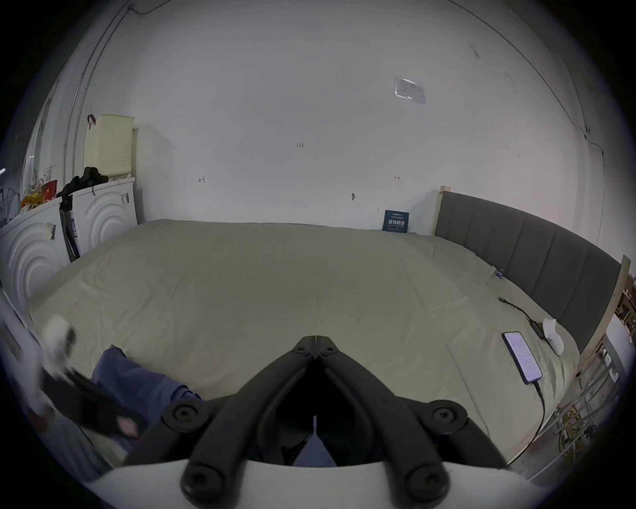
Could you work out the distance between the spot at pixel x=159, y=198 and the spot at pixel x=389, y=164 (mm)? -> 1632
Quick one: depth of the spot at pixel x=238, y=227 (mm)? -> 941
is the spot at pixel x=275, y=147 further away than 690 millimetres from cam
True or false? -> true
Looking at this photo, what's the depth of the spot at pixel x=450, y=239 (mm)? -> 919
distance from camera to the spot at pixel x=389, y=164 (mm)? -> 1017
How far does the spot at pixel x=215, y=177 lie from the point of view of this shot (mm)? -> 1018
